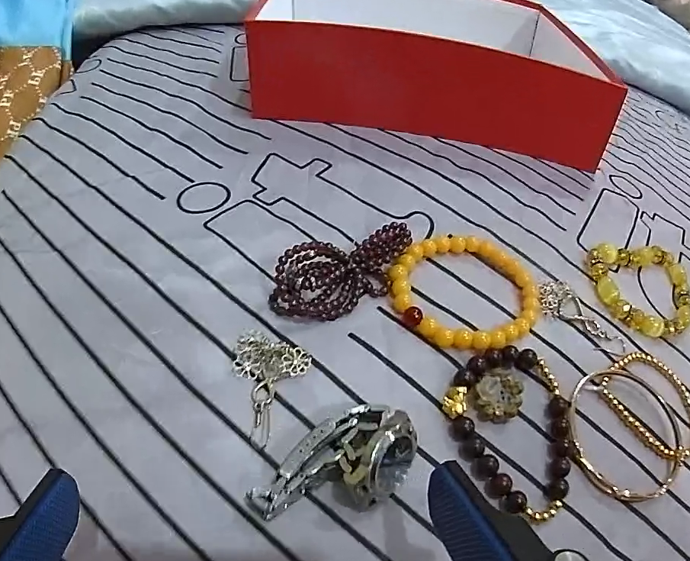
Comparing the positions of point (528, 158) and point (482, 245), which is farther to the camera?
point (528, 158)

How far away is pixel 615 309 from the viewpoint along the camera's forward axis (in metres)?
0.20

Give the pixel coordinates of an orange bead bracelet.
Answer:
[463,301]

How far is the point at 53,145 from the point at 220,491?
239 mm

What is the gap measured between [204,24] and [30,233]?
0.994 ft

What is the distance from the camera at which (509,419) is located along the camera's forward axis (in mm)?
162

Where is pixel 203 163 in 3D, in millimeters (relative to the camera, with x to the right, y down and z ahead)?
(-74, -64, 240)

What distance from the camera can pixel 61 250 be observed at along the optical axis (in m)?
0.19

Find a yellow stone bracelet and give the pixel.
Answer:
(639, 289)

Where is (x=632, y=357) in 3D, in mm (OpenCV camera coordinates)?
(134, 30, 185)

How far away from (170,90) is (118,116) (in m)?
0.04

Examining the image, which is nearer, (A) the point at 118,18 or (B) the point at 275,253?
(B) the point at 275,253

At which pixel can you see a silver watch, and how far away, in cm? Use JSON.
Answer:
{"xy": [348, 459], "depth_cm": 13.1}

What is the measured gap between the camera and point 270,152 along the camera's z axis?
251mm

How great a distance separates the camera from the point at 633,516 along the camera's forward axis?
0.14 metres

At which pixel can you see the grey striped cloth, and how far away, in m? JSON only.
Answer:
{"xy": [136, 313], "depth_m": 0.172}

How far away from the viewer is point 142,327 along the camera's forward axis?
16.8 cm

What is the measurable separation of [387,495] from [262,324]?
3.11 inches

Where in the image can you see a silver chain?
[267,367]

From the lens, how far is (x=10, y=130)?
31.7cm

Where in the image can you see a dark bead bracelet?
[517,435]

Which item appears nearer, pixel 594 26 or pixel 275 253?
pixel 275 253

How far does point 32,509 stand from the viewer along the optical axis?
2.87 inches
